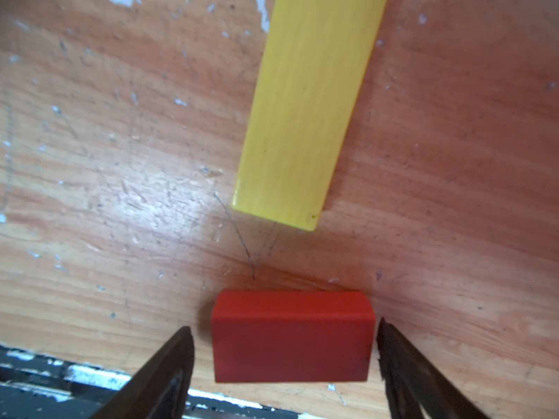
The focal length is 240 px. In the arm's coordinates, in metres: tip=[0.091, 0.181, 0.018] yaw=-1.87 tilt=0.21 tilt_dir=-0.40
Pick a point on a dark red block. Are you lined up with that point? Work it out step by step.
Dark red block: at (291, 337)
Where the gripper would land: (288, 338)
Offset right in the image ≈ 0.001 m
Offset up in the image ≈ 0.007 m
Image right, in the arm's axes = (cos(yaw), sin(yaw)) = (cos(-1.87), sin(-1.87)) = (-0.295, -0.956)
Image up, in the arm's axes = (-sin(yaw), cos(yaw)) = (0.956, -0.295)
Move = offset right × image right + offset up × image up = 0.001 × (-0.295, -0.956) + 0.007 × (0.956, -0.295) = (0.006, -0.003) m
Target = tip + move = (0.091, 0.181) + (0.006, -0.003) = (0.097, 0.178) m
Distance to move = √(0.006² + (-0.003)²) = 0.007 m
Lined up (within 0.02 m)? 0.007 < 0.02, so yes
